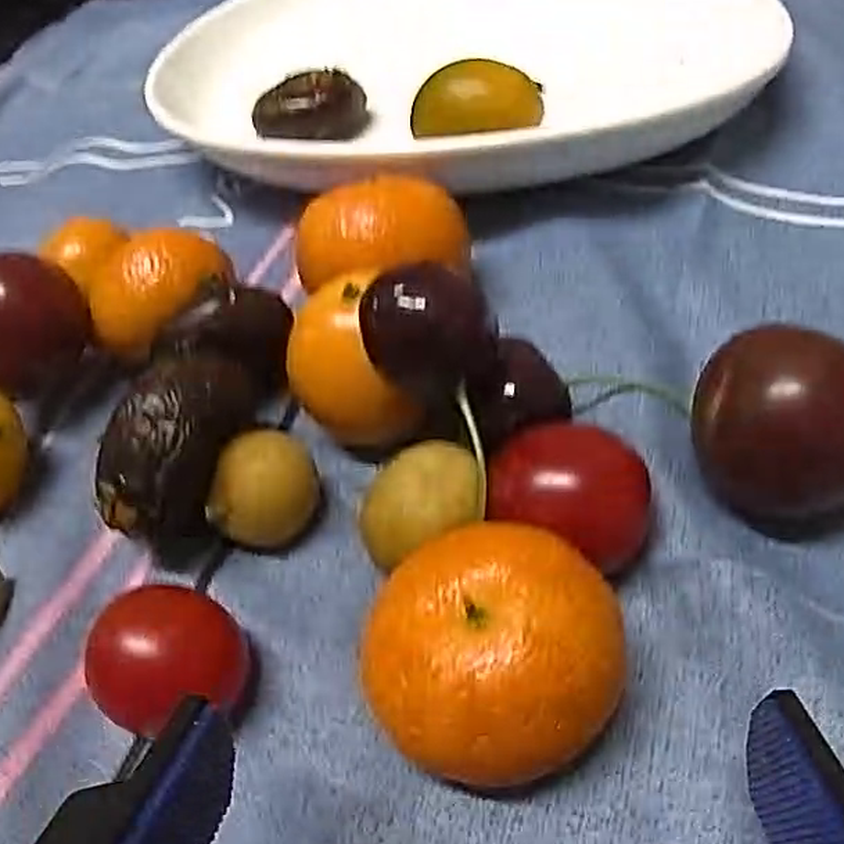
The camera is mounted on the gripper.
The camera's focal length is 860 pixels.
1. gripper aperture needed for the orange seen at 491,656?
A. 4.2 cm B. 2.2 cm C. 1.2 cm D. 7.9 cm
A.
2. At what distance from the camera does the red tomato seen at 160,643 appear?
A. 14.2 cm B. 34.9 cm C. 22.2 cm
A.
